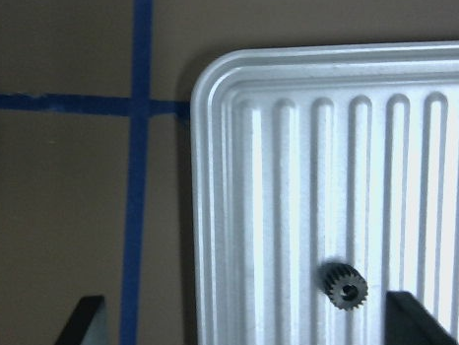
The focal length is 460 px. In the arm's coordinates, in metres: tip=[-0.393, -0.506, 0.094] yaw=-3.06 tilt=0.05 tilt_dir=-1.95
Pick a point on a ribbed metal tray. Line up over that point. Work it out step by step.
Ribbed metal tray: pixel (369, 158)
Where the gripper would land: (227, 233)
Offset right in the picture ≈ 0.077 m
Offset up in the picture ≈ 0.039 m
Picture right, in the arm's axes = (cos(yaw), sin(yaw)) = (cos(-3.06), sin(-3.06)) = (-0.997, -0.082)
Picture up, in the arm's axes = (-sin(yaw), cos(yaw)) = (0.082, -0.997)
Move = offset right · picture right + offset up · picture up = 0.077 · (-0.997, -0.082) + 0.039 · (0.082, -0.997) = (-0.074, -0.045) m
Goal = tip + move = (-0.393, -0.506) + (-0.074, -0.045) = (-0.467, -0.551) m
Distance to move = √((-0.074)² + (-0.045)²) = 0.087 m
Lined up before the move (within 0.02 m)? 0.087 ≥ 0.02, so no
